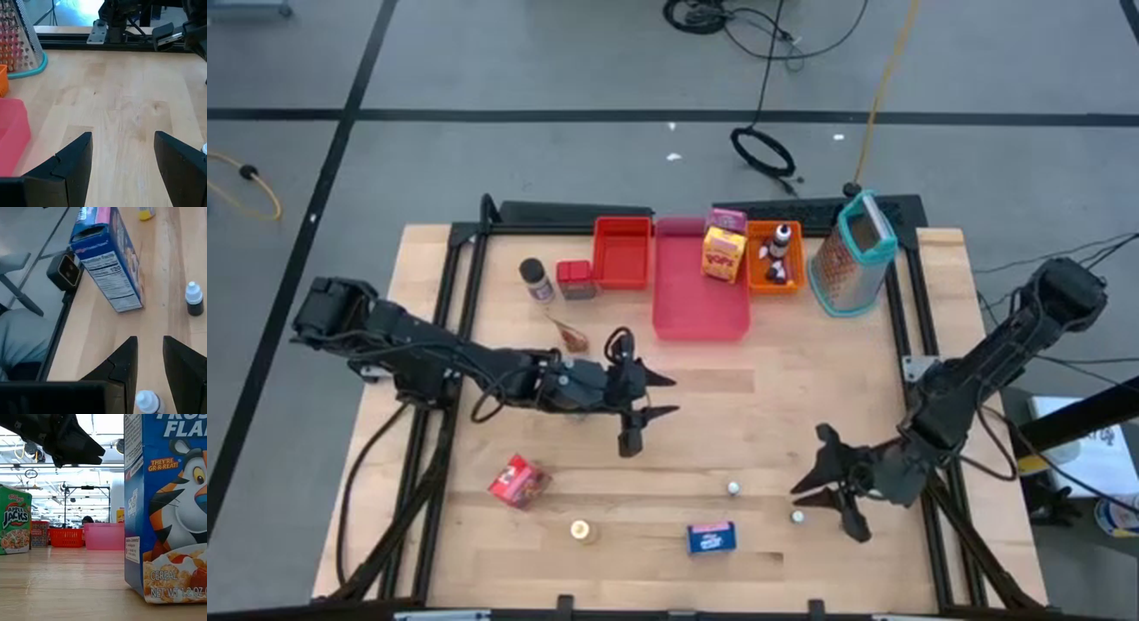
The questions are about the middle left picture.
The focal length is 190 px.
How far is the small bottle near (147, 403) beyond where the jaws currently end, along the gripper axis?
Answer:
0.020 m
Vertically, in the tool's frame, how far is it from the tool tip's line to the small bottle near (147, 403)?
Answer:
down 0.067 m
